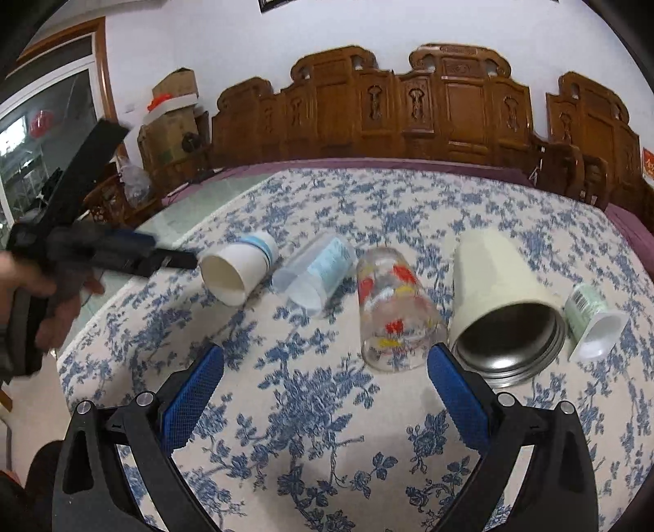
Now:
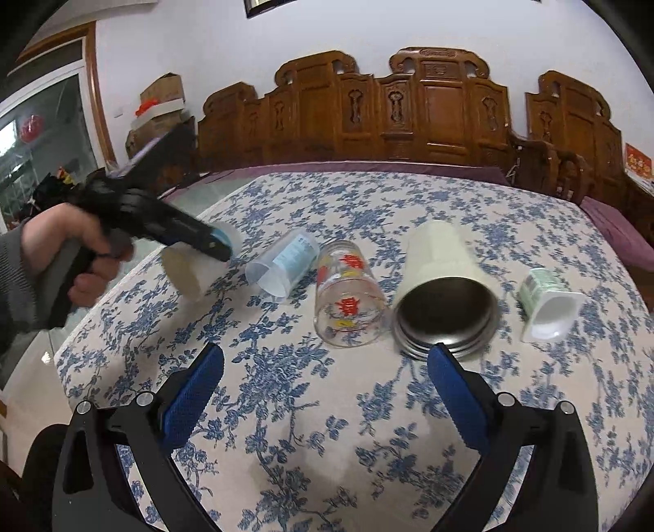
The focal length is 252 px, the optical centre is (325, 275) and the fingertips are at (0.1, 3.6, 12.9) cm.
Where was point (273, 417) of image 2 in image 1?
[310, 455]
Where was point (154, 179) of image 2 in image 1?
[166, 175]
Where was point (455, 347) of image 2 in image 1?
[510, 370]
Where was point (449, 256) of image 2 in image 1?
[516, 273]
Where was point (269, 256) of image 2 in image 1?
[301, 263]
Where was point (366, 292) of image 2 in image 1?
[421, 311]
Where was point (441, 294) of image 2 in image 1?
[508, 316]
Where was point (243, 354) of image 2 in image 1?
[270, 377]
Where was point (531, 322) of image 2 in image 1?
[580, 341]
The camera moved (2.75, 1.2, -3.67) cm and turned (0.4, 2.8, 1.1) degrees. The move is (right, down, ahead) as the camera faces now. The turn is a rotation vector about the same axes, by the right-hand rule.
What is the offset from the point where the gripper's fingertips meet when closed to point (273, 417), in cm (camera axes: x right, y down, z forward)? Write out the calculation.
In image 1: (310, 455)
Lens distortion: too large to triangulate
Depth ≈ 18.0 cm
Right of the camera ≈ -4.3 cm
Down from the camera ≈ 11.6 cm
From the fingertips = (right, down, depth) - fingertips = (-4.3, 11.6, 18.0) - (0.1, 3.6, 12.9) = (-4.4, 8.0, 5.1) cm
Would closing now pinch that exact spot? no
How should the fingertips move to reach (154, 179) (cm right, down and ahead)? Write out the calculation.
In image 1: (166, 175)
Lens distortion: too large to triangulate
Depth ≈ 16.7 cm
Right of the camera ≈ -14.6 cm
Down from the camera ≈ -8.2 cm
From the fingertips = (right, down, depth) - fingertips = (-14.6, -8.2, 16.7) - (0.1, 3.6, 12.9) = (-14.7, -11.8, 3.8) cm
Would closing now pinch that exact spot? no
